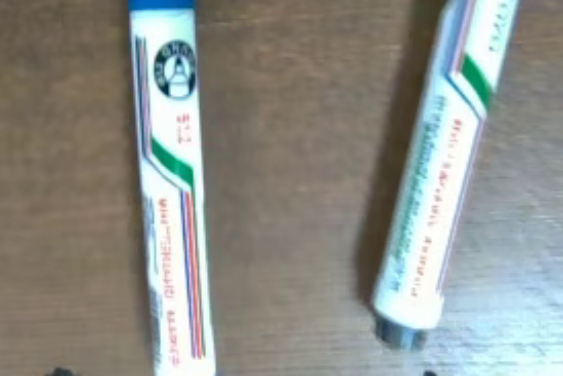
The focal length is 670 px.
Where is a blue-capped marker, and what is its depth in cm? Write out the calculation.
Location: (167, 105)
Edge pixels: (141, 182), (202, 179)
Size in pixels = sqrt((202 - 141)^2 + (182 - 179)^2) = 61 px
Real size: about 1.5 cm
Depth = focal length * real size / size in pixels = 670 * 1.5 / 61 = 16.5 cm
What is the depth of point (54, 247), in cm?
17.8
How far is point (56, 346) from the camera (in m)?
0.184
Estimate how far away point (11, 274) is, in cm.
18.0
